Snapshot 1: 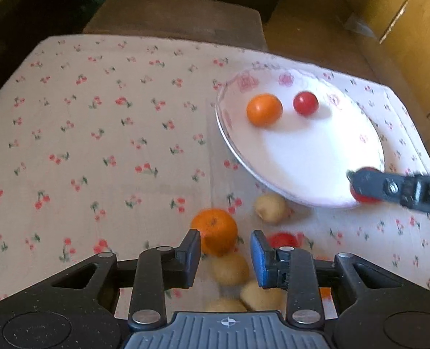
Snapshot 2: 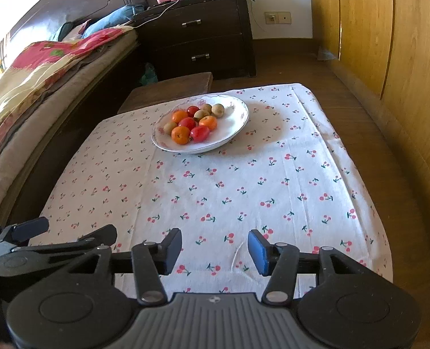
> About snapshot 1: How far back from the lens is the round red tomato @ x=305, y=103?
Somewhere near 28.4 centimetres.
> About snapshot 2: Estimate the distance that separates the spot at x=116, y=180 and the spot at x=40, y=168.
~23.6 centimetres
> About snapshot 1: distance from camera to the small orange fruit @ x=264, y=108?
The camera is 25.6 centimetres from the small orange fruit @ x=264, y=108.
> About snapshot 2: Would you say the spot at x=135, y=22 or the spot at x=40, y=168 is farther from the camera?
The spot at x=135, y=22 sits farther back.
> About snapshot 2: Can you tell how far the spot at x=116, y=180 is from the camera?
Its depth is about 36.8 centimetres.
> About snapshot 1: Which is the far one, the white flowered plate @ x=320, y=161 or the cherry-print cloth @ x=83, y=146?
Farther: the white flowered plate
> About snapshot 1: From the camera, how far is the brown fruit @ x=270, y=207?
Roughly 21.0 centimetres.
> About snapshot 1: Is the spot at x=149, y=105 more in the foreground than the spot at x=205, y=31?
yes
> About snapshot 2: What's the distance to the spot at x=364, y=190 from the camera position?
Close to 25.1 centimetres.
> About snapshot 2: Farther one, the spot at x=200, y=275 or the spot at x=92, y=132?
The spot at x=92, y=132, by depth.
